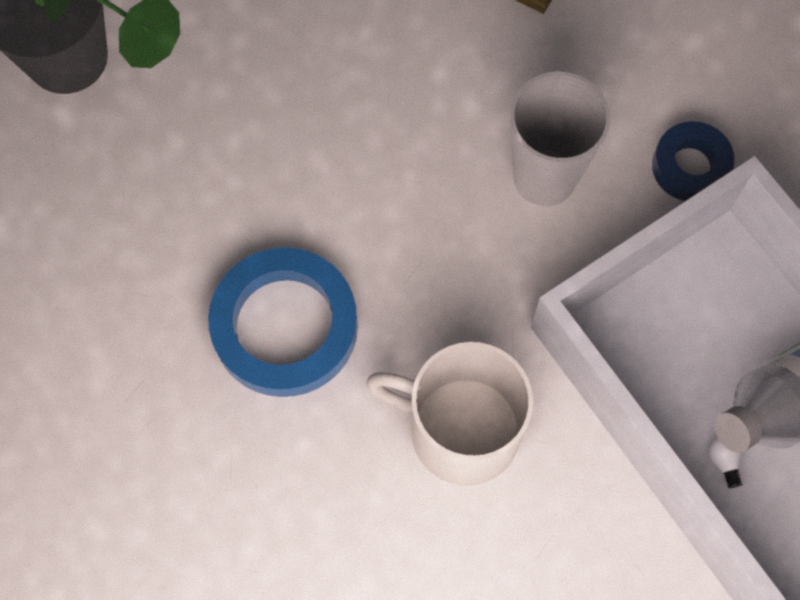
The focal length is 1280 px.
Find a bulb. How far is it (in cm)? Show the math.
Position in the image: (726, 463)
Opposite edges: (715, 439), (742, 483)
Size in the image = sqrt((742 - 715)**2 + (483 - 439)**2) = 52 px
True size ~ 3.8 cm
Depth = focal length * true size / size in the image = 1280 * 3.8 / 52 = 93.5 cm
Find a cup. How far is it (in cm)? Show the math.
Position in the image: (555, 131)
Opposite edges: (511, 139), (604, 139)
Size in the image = 604 - 511 = 93 px
True size ~ 7.0 cm
Depth = focal length * true size / size in the image = 1280 * 7.0 / 93 = 96.3 cm
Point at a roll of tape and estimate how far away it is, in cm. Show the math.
Position in the image: (265, 274)
Opposite edges: (265, 250), (301, 394)
Size in the image = sqrt((301 - 265)**2 + (394 - 250)**2) = 148 px
True size ~ 11.7 cm
Depth = focal length * true size / size in the image = 1280 * 11.7 / 148 = 101.2 cm
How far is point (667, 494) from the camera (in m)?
0.928
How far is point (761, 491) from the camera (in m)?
0.956
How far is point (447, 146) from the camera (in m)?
1.050
